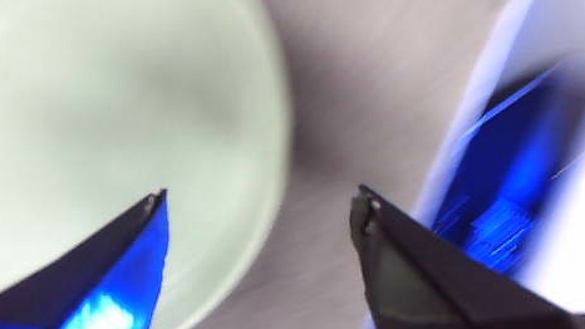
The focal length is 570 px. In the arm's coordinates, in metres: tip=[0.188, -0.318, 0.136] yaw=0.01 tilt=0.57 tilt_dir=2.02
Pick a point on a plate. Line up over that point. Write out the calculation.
Plate: pixel (89, 64)
Going straight down, the gripper lands at: (345, 203)
Gap right in the image ~ -0.123 m
Gap up in the image ~ 0.068 m
Image right, in the arm's axes = (cos(yaw), sin(yaw)) = (cos(0.01), sin(0.01)) = (1.000, 0.010)
Image up, in the arm's axes = (-sin(yaw), cos(yaw)) = (-0.010, 1.000)
Move = gap right * image right + gap up * image up = -0.123 * (1.000, 0.010) + 0.068 * (-0.010, 1.000) = (-0.124, 0.067) m
Target = tip + move = (0.188, -0.318) + (-0.124, 0.067) = (0.064, -0.251) m
Distance to move = sqrt((-0.124)**2 + 0.067**2) = 0.141 m
Lined up before the move (within 0.02 m)? 0.141 >= 0.02, so no
